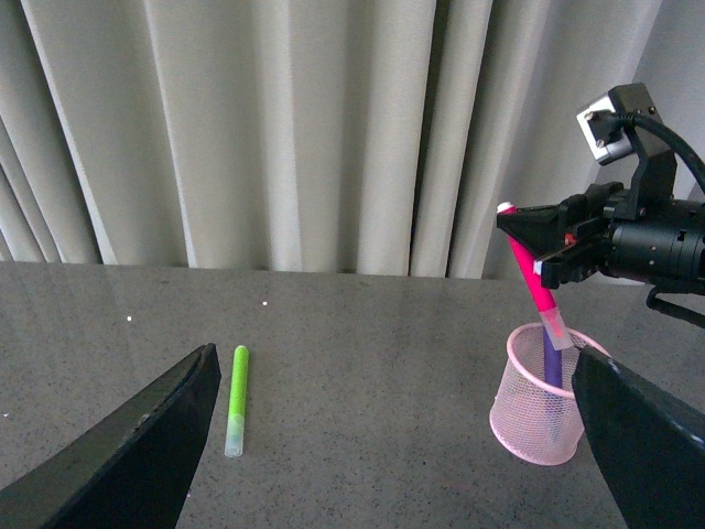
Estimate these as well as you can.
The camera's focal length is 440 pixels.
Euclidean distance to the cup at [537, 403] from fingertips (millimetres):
309
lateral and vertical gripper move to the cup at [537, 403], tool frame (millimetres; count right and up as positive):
[144, -206]
